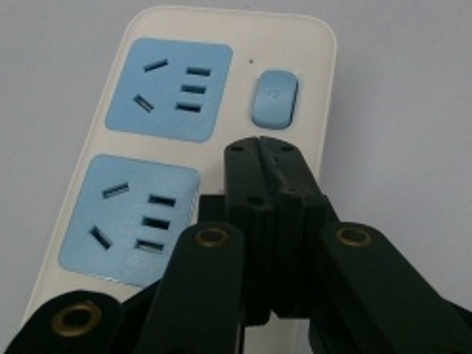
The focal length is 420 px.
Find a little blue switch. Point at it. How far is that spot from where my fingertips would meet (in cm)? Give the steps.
Where the fingertips would meet: at (264, 198), depth ≈ 11.4 cm
Little blue switch: at (274, 98), depth ≈ 12.2 cm
Forward = object depth - fingertip depth = 12.2 - 11.4 = 0.8 cm
Right of the fingertips ≈ 0.4 cm
Down from the fingertips ≈ -2.9 cm
Total distance = √(forward² + right² + down²) = √(0.8² + 0.4² + (-2.9)²) = 3.0 cm
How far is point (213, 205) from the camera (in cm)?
8.9
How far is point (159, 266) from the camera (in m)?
0.109
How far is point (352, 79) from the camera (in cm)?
15.6
